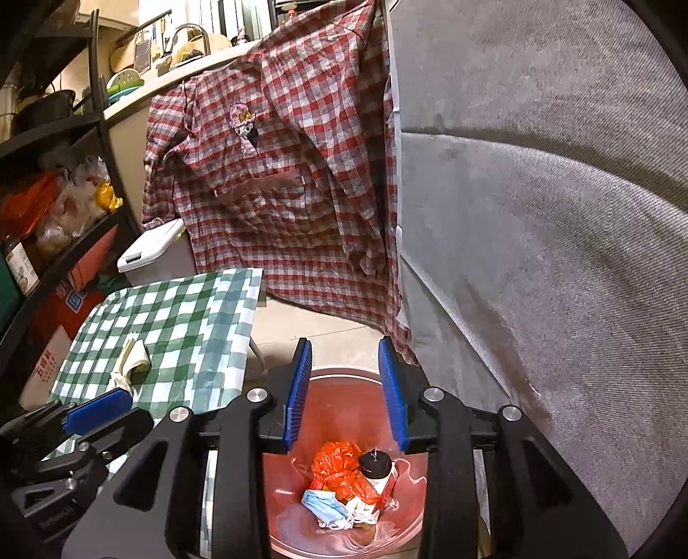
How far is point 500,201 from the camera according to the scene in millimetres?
162

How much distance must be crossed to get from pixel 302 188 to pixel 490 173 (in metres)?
0.472

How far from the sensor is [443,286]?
293 millimetres

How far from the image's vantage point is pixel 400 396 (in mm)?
79

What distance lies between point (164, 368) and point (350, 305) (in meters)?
0.523

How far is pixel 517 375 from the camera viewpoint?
16.4 cm

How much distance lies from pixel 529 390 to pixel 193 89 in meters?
0.928

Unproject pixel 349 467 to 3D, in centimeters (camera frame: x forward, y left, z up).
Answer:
(35.8, -0.9, -30.7)

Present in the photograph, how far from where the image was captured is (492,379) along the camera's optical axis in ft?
0.668

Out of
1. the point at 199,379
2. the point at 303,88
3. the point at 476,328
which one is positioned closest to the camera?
the point at 476,328

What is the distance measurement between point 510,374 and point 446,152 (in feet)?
0.691

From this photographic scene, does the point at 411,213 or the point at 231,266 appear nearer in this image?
the point at 411,213

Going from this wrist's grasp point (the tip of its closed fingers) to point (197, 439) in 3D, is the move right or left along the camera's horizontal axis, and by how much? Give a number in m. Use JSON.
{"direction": "left", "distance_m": 0.046}

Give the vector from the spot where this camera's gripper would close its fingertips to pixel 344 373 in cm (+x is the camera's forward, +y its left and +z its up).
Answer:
(19.9, 0.1, -8.1)

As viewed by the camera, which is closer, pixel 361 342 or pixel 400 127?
pixel 400 127

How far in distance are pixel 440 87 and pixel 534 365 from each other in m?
0.254

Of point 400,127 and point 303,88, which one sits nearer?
point 400,127

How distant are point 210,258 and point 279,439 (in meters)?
0.868

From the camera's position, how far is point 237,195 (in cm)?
65.0

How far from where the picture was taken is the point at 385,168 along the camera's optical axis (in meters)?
0.424

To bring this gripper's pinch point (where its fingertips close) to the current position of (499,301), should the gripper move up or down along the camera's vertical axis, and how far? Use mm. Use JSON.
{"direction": "up", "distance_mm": 21}

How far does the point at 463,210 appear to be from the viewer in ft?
0.720

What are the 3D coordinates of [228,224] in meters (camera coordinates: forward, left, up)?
(0.783, 0.373, 0.185)

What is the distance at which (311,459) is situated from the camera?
0.390m

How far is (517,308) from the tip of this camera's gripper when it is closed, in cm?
13.0

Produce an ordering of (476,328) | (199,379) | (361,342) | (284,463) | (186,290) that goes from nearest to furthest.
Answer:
1. (476,328)
2. (199,379)
3. (284,463)
4. (186,290)
5. (361,342)

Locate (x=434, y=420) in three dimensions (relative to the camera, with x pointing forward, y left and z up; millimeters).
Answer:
(67, -27, -41)
